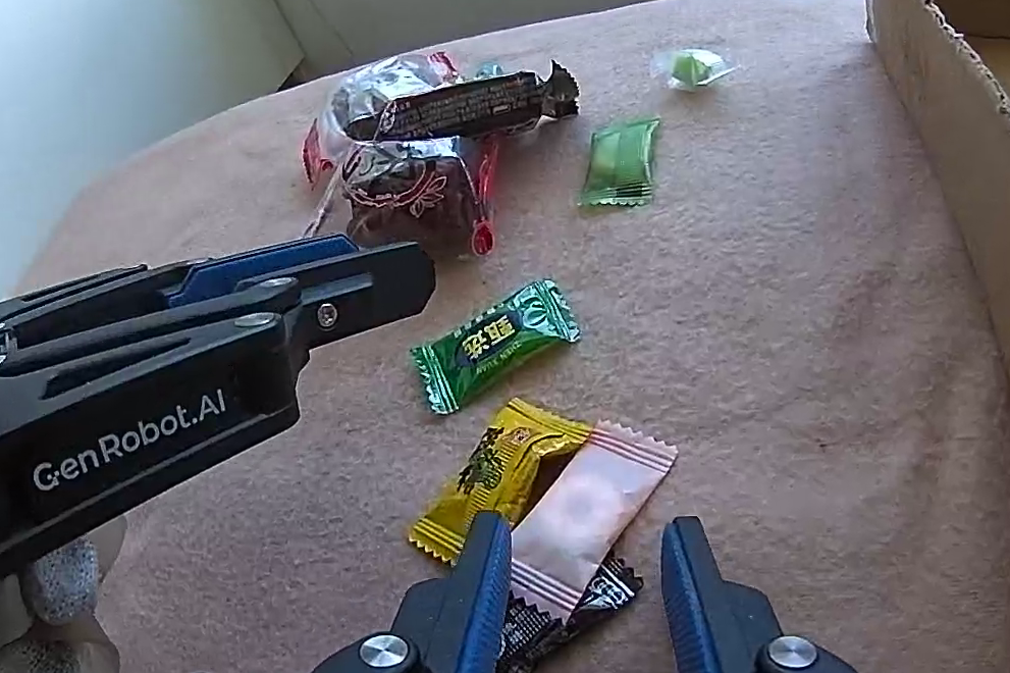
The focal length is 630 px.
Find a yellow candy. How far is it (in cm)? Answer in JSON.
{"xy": [498, 477], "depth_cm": 14.3}
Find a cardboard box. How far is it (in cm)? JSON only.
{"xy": [1002, 17], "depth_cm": 18.7}
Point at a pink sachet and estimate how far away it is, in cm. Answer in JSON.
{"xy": [617, 468], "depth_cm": 14.3}
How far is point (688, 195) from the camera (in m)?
0.191
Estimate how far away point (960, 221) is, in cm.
14.9
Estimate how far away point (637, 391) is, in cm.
15.7
